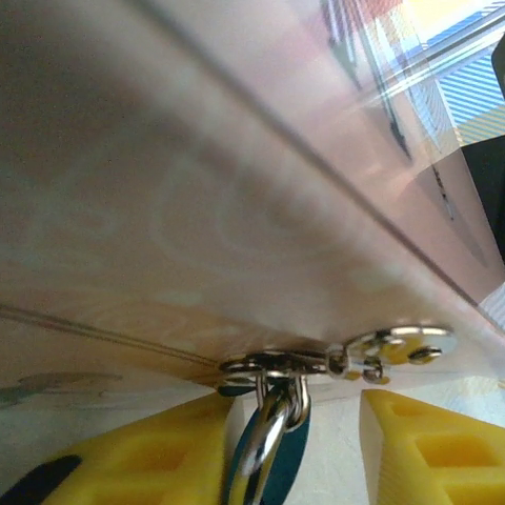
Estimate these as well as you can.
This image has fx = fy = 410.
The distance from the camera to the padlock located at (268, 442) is 0.07 metres.
